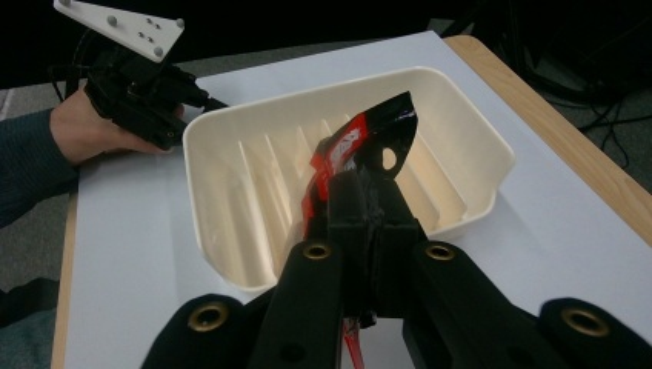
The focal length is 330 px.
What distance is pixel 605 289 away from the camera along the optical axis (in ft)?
0.928

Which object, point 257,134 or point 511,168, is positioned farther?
point 257,134

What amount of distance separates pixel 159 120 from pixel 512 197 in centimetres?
34.8

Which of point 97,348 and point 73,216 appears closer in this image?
point 97,348

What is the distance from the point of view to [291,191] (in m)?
0.330

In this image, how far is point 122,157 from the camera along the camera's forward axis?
363 mm

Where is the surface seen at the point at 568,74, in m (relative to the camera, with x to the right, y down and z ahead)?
(1.024, -0.466, 1.392)

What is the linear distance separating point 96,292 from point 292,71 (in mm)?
332

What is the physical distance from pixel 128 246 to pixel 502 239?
0.344 m

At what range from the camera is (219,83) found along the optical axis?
43.1cm

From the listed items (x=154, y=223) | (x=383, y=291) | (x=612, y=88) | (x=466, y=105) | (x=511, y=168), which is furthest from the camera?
(x=612, y=88)

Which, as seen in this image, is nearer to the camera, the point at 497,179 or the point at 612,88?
the point at 497,179

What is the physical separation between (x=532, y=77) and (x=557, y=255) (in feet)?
4.258

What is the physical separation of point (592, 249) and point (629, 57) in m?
1.295

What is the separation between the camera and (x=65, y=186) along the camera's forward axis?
34.1 cm

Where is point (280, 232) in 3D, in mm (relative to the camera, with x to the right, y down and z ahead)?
(-40, 43, 305)

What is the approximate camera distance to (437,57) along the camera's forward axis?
1.539ft

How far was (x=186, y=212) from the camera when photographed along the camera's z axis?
0.324 m

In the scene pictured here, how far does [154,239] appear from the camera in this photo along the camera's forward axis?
0.307 m

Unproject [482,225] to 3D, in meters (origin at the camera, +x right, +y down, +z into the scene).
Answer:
(0.150, 0.038, 0.317)

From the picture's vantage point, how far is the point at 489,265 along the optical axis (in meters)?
0.294

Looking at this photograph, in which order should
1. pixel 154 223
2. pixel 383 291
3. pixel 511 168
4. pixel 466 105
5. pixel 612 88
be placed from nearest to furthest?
pixel 383 291 → pixel 511 168 → pixel 466 105 → pixel 154 223 → pixel 612 88

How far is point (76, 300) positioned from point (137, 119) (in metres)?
0.161
